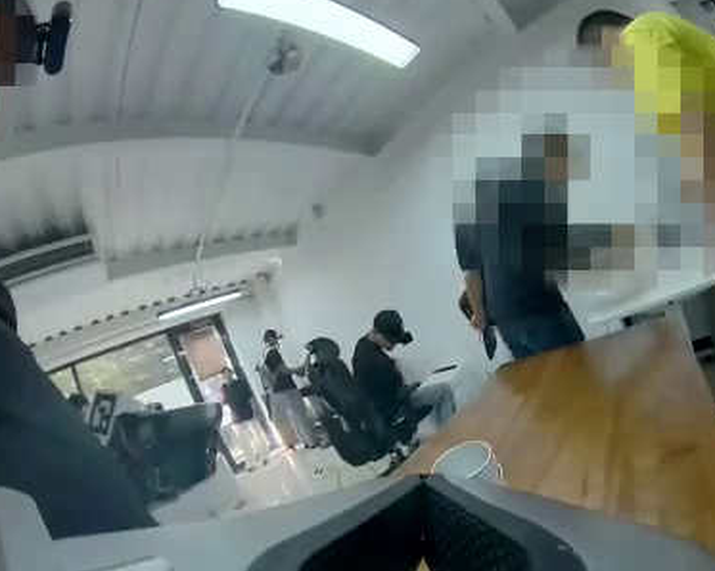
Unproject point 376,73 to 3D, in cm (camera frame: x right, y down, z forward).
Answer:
(7.9, -165.6, 207.0)

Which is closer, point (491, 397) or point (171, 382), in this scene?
point (491, 397)

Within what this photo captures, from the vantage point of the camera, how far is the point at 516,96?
174.2 cm

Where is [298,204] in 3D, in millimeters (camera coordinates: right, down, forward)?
(-720, -974, 3530)

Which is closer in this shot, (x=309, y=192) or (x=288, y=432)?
(x=309, y=192)

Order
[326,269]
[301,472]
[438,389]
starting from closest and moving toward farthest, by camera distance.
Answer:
[438,389], [301,472], [326,269]

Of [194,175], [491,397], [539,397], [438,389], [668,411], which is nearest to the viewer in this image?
[668,411]

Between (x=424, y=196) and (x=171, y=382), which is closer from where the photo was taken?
(x=424, y=196)

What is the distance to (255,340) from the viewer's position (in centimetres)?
491.0

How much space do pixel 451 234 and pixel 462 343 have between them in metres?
0.969

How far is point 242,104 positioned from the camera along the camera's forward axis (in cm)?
193.3

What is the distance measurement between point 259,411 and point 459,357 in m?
3.640

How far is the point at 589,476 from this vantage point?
0.233 meters

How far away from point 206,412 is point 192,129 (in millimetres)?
2136

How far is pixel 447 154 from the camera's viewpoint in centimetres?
224.0

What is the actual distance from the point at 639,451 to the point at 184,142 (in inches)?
97.72

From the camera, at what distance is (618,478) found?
0.198 m

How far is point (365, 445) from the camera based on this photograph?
66.04 inches

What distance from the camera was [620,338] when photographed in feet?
1.850

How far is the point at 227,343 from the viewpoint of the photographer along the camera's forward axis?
4.783 m

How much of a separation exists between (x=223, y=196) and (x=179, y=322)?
2757 millimetres

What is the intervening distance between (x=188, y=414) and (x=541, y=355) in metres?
0.932

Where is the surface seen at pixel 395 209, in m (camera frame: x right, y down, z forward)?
(0.348, -0.726, 2.740)
